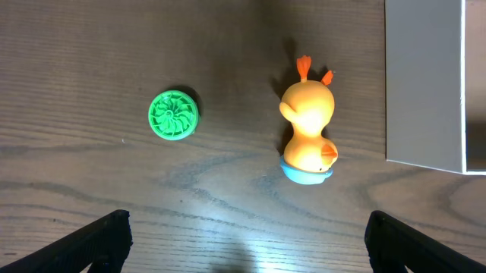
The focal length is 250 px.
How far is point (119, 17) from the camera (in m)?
0.279
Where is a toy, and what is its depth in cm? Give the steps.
Location: (309, 156)
Opposite edges: (307, 57), (309, 183)
Size in pixels = sqrt((309 - 307)**2 + (183 - 57)**2) = 126 px
Real size ~ 12.2 cm
Distance = focal length * real size / size in pixels = 250 * 12.2 / 126 = 24.2 cm
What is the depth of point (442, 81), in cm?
20.7
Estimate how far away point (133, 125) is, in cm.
28.0
